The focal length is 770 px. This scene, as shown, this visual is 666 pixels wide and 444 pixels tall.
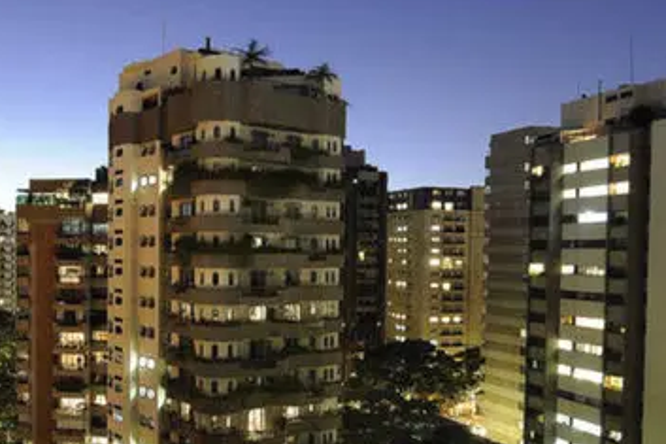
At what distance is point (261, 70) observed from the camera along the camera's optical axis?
2069 inches

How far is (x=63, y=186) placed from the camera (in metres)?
68.2

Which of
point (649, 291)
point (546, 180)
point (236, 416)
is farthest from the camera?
point (546, 180)

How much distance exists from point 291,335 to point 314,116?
1453cm

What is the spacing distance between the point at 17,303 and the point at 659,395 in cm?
5055

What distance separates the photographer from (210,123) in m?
48.1

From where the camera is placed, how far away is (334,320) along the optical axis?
51.7 metres

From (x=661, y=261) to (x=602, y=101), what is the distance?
15.7 metres

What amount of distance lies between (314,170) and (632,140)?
902 inches

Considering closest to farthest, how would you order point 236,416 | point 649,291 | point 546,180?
point 236,416
point 649,291
point 546,180

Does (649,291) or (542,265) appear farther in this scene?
(542,265)

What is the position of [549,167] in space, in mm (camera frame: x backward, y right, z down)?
(-65962, 16794, -4229)

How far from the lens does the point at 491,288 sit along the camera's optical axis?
8150cm

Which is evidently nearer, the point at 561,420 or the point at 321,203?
the point at 321,203

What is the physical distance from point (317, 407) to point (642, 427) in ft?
75.0

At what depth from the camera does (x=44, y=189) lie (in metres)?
67.4

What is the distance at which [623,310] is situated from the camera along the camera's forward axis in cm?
5850

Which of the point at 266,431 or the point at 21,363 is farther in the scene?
the point at 21,363

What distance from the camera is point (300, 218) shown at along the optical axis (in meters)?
50.5

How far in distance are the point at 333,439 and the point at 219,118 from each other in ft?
72.6

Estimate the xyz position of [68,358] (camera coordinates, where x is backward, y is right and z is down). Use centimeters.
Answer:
(-6194, -2235, 1146)

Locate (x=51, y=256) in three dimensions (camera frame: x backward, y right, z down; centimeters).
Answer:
(-6363, -2435, 284)

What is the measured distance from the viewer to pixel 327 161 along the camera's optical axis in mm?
52498
